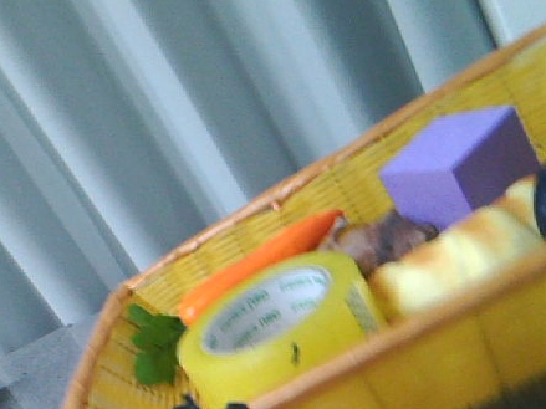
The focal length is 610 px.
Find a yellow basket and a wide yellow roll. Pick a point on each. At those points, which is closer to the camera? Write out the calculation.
Yellow basket: at (443, 362), depth ≈ 22.9 cm
Wide yellow roll: at (223, 353), depth ≈ 31.5 cm
Depths: 22.9 < 31.5
Answer: yellow basket
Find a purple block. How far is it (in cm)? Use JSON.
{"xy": [463, 160], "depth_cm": 34.3}
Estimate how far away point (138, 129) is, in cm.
71.0
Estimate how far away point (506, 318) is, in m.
0.217
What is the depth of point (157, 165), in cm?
72.3
